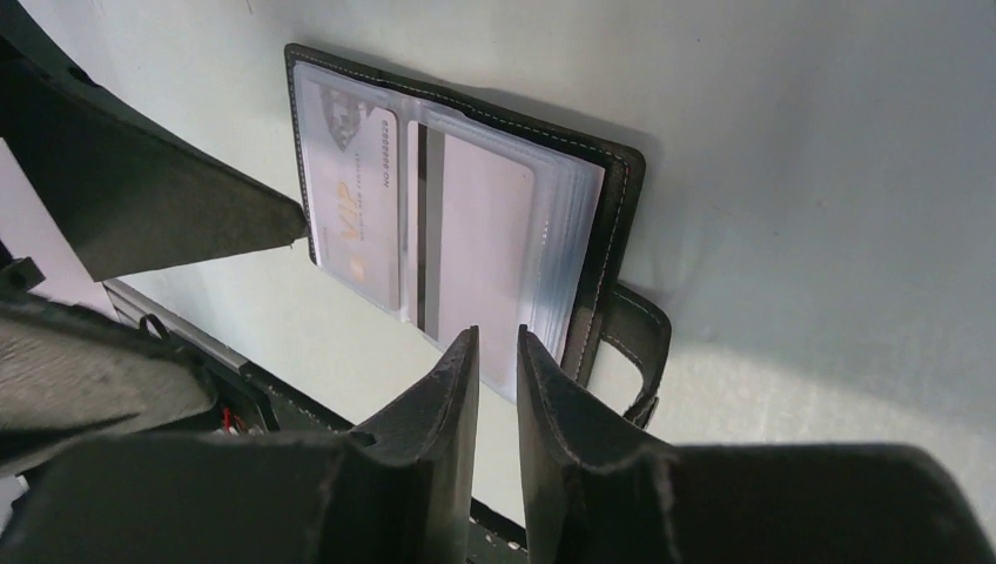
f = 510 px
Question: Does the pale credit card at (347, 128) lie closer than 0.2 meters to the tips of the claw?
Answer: Yes.

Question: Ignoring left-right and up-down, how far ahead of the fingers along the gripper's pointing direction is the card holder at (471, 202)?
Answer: 0.041 meters.

